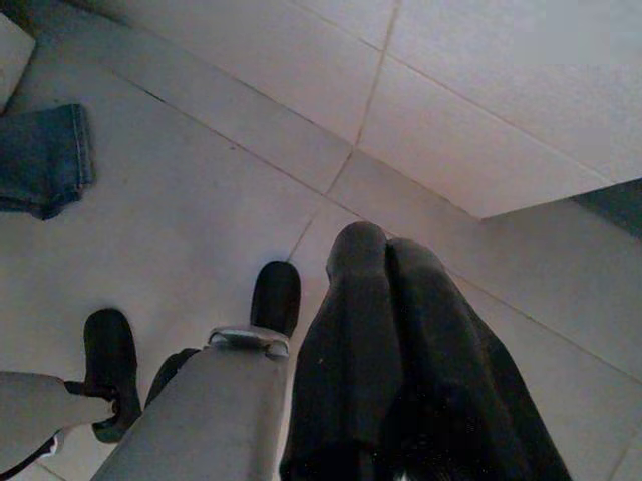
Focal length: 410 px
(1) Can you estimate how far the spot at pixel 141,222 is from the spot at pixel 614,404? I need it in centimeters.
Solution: approx 79.0 cm
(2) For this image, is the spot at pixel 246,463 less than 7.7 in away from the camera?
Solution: Yes.
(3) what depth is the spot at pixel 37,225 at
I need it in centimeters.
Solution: 62.7 cm or so.
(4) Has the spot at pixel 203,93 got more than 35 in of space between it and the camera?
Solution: No.
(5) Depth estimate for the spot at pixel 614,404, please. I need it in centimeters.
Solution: The spot at pixel 614,404 sits about 63.1 cm away.
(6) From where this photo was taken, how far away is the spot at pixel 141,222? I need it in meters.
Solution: Estimated at 0.631 m.
